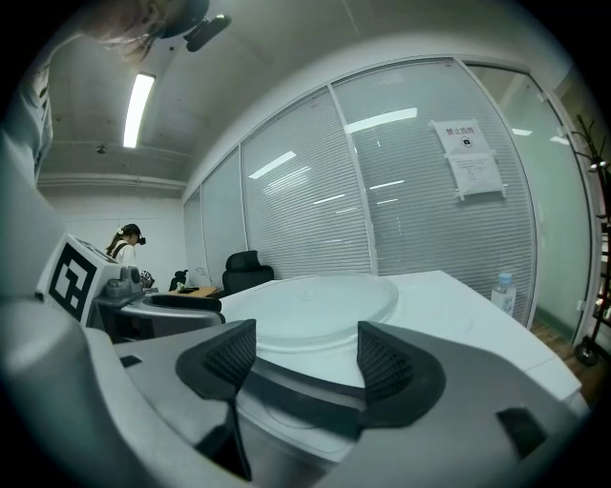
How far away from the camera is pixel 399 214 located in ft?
2.23

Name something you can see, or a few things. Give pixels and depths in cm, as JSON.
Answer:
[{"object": "turntable plate", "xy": [314, 310], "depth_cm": 19.2}]

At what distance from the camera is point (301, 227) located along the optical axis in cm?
100.2

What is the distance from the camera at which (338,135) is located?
2.604 feet

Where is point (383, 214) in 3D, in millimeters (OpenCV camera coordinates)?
(424, -190, 724)

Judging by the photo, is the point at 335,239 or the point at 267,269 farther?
the point at 267,269

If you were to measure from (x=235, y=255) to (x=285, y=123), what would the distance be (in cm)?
123.7

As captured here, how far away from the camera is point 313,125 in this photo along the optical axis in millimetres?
873

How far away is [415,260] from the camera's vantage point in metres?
0.65

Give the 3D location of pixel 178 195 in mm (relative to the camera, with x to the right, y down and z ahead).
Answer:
(-2738, -1154, 2381)

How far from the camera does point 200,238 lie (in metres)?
1.95

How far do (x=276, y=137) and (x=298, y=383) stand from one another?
147.2 cm

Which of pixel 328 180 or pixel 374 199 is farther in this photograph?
pixel 328 180

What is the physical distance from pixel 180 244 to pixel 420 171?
366.0 centimetres

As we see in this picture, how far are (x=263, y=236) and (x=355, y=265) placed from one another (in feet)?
2.60

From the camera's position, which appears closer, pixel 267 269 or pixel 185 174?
pixel 267 269

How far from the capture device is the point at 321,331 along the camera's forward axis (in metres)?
0.14

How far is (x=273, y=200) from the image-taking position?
1.12 metres
